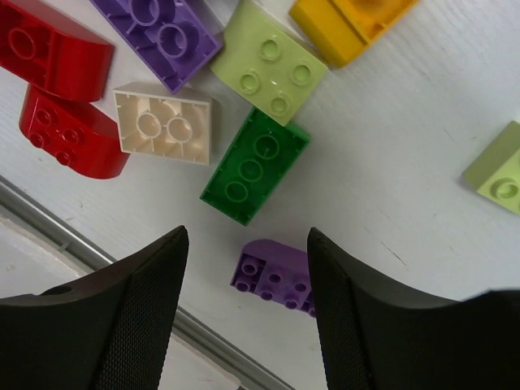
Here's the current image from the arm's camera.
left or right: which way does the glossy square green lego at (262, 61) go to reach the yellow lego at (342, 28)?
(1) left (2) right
(2) right
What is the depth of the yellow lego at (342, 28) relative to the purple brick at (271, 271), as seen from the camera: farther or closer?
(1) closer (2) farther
(1) closer
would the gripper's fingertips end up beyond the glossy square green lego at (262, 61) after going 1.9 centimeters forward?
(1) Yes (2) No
(2) No
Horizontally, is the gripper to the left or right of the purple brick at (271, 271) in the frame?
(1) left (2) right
(1) left
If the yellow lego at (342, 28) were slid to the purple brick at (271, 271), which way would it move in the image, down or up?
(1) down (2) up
(1) down
